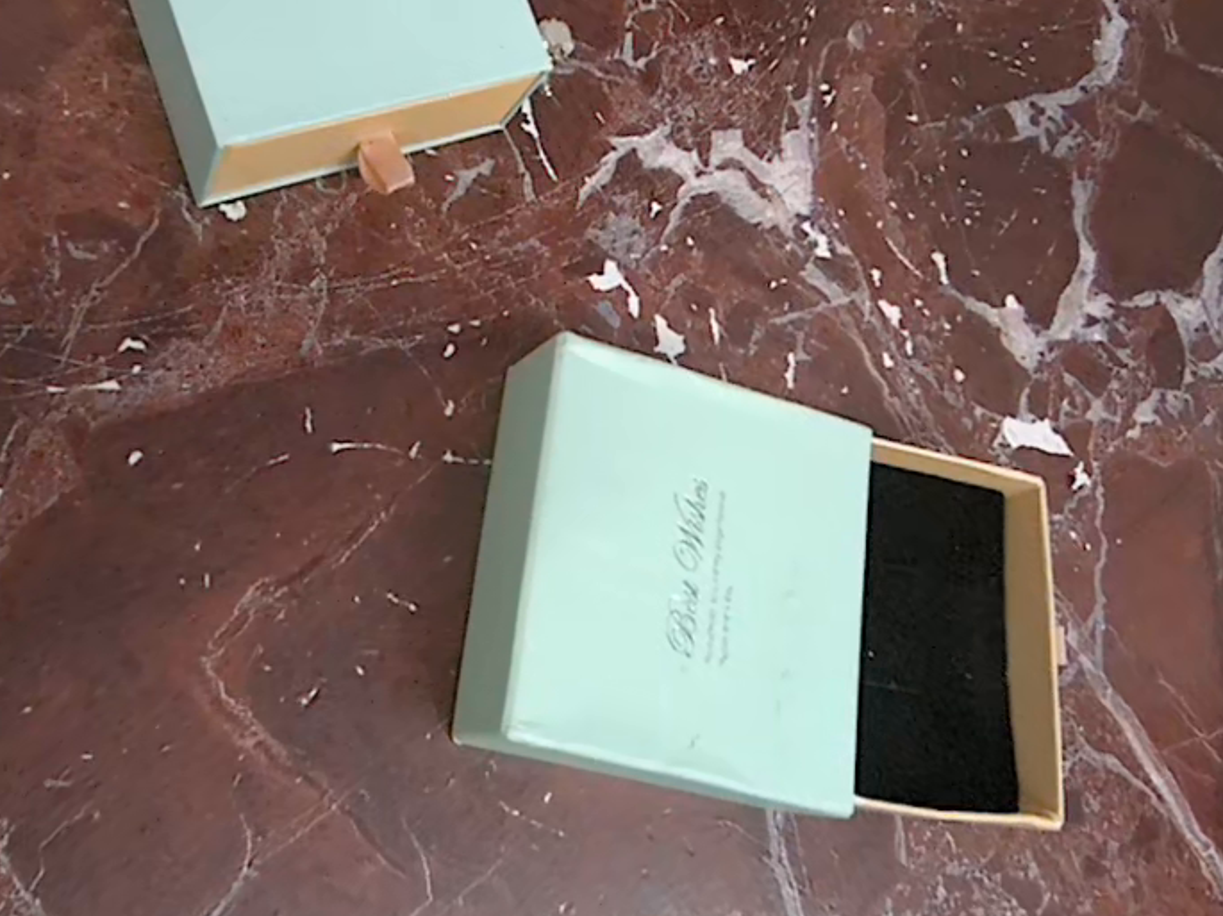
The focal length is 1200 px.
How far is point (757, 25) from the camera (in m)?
0.392
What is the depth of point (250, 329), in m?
0.302
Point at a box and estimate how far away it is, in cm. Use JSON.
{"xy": [766, 615], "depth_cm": 29.2}
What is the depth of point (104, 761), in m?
0.262
